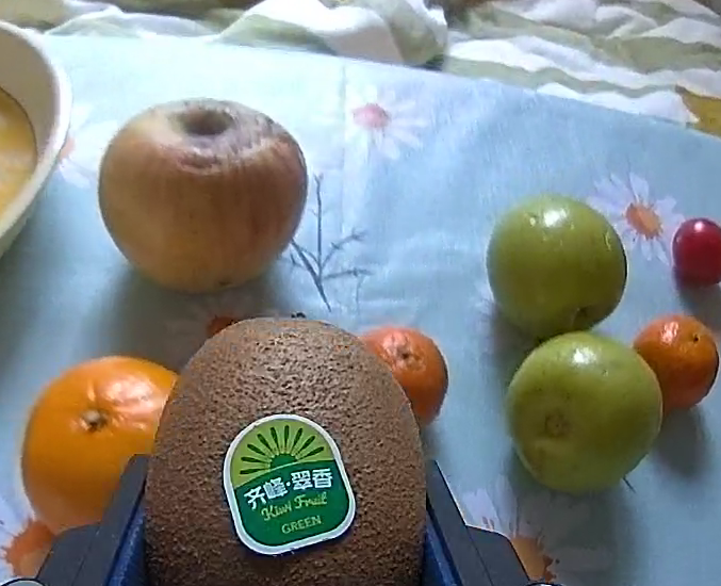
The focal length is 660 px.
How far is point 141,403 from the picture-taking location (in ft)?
0.537

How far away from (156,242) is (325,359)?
0.112 metres

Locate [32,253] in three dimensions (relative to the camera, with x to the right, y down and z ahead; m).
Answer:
(-0.129, -0.017, 0.237)

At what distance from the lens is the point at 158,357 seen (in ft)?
0.730

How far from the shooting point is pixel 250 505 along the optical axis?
0.290 ft

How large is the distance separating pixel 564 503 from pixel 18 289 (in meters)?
0.218

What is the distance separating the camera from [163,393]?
0.560 feet

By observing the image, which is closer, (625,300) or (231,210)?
(231,210)

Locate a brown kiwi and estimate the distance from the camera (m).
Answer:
[288,498], 0.090 m

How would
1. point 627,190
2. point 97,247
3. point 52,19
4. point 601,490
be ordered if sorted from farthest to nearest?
point 52,19, point 627,190, point 97,247, point 601,490

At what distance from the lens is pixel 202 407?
3.94 inches

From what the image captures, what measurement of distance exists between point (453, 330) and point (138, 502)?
0.171 metres

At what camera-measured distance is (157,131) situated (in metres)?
0.204

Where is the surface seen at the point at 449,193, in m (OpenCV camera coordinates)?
(0.041, -0.045, 0.295)

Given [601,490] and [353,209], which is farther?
[353,209]

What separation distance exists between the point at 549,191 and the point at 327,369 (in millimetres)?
234

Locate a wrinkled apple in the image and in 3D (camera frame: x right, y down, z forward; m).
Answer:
(202, 194), at (-0.048, -0.030, 0.194)

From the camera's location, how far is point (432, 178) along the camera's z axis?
29.9 cm

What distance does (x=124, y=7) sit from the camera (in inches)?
25.48
